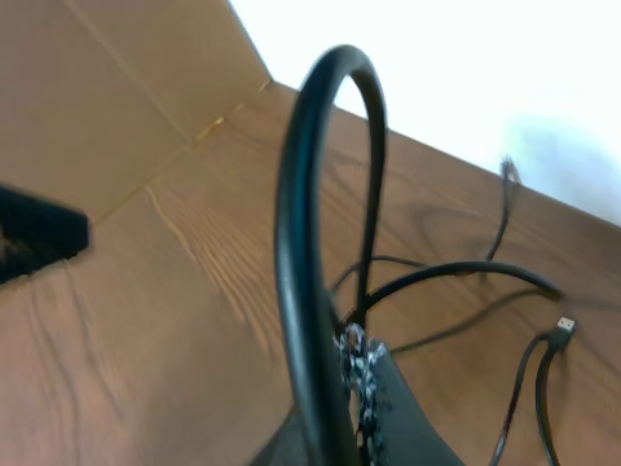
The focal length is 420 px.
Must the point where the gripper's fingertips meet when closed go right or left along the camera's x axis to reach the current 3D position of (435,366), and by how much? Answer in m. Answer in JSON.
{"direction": "right", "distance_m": 0.115}

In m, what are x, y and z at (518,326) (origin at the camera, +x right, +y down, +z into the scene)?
(0.202, 0.091, 0.391)

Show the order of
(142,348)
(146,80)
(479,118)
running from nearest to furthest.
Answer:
1. (479,118)
2. (142,348)
3. (146,80)

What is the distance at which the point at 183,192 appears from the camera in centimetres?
78.5

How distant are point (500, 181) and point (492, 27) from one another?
0.648ft

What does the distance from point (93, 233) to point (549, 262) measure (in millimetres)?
778

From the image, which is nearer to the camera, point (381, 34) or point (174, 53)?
point (381, 34)

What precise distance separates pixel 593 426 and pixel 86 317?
0.68 metres

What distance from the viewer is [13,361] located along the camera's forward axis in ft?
2.29

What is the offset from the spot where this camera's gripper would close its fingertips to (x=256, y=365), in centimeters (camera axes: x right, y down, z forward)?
(-6.9, 12.0, 40.1)

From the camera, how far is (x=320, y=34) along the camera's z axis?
0.61 metres

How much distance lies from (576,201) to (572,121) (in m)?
0.11

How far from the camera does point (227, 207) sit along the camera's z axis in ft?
2.30

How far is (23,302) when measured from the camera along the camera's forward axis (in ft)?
2.59

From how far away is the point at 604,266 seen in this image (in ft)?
1.27

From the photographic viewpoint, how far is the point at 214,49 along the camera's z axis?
816 millimetres

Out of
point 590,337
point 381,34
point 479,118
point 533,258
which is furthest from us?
point 381,34

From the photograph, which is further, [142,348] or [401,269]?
[142,348]

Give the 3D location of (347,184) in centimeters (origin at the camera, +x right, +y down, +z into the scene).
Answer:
(5.5, -7.1, 61.2)

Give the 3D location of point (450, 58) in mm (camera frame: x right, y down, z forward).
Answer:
(148, -184, 429)

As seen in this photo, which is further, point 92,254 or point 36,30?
point 92,254

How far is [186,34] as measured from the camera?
77.9 cm

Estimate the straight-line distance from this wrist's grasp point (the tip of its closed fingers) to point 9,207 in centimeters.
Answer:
12.9

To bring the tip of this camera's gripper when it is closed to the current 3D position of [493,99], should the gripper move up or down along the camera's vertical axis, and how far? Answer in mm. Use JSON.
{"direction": "up", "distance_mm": 174}

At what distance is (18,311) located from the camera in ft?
2.56

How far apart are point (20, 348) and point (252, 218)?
43.3 cm

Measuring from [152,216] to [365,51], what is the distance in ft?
1.55
